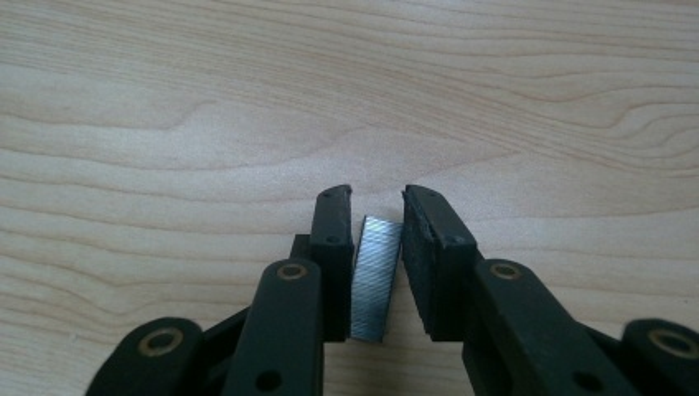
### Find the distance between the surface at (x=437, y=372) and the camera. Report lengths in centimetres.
It's 11.0 centimeters away.

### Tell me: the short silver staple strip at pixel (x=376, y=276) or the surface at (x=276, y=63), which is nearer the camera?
Should be the short silver staple strip at pixel (x=376, y=276).

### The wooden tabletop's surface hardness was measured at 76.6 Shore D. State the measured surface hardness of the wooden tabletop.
The wooden tabletop's surface hardness was measured at 76.6 Shore D.

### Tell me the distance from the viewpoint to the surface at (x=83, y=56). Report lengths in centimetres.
Somewhere near 12.8 centimeters.

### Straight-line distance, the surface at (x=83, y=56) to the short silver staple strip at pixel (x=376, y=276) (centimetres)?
Best guess: 13.0 centimeters.

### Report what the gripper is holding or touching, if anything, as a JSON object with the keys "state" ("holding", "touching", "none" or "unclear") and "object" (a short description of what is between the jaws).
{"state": "unclear", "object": "small silver ridged strip"}

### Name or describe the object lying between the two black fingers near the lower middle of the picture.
It is a short, silvery metallic strip with fine lines across it, which looks like a strip of staples.

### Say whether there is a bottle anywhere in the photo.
No, there isn't.

